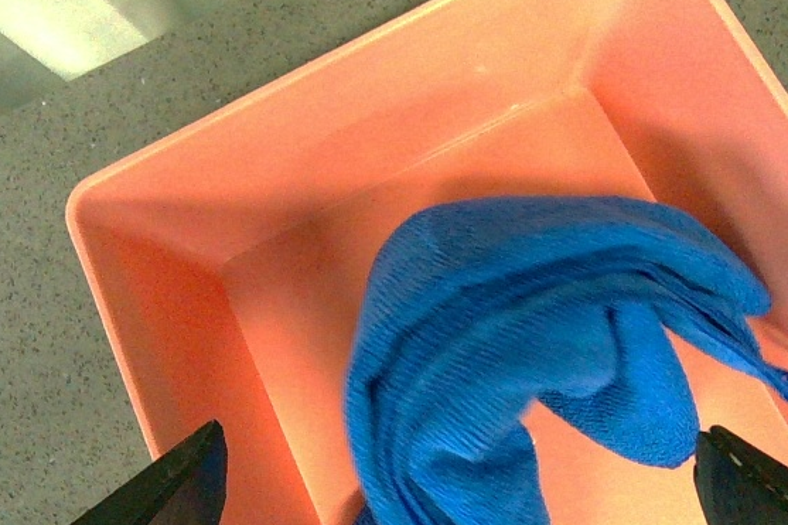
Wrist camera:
how far ahead of the gripper tips is the bin located at column 150, row 309 along its axis
(in mm) A rough figure will do. Tell me briefly. Answer: Approximately 127 mm.
How far to the side of the end effector does the bin located at column 150, row 309 lie, in mm? A rough figure will do. Answer in a sentence. Answer: That's 114 mm to the left.
